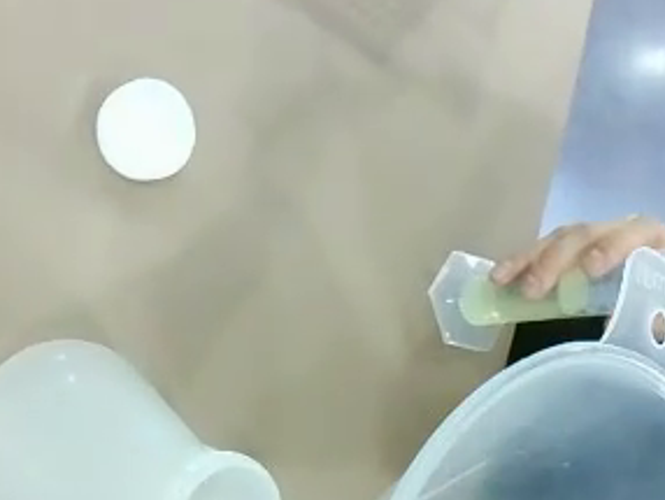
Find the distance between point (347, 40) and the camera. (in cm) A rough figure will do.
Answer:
Roughly 53 cm.
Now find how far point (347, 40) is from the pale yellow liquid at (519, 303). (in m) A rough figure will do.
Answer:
About 0.20 m apart.
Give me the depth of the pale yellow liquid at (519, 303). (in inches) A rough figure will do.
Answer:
It's 19 in away.
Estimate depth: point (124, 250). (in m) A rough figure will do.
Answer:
Roughly 0.43 m.
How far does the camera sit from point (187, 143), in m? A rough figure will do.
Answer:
Roughly 0.45 m.
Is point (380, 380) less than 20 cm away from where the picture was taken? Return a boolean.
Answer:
False
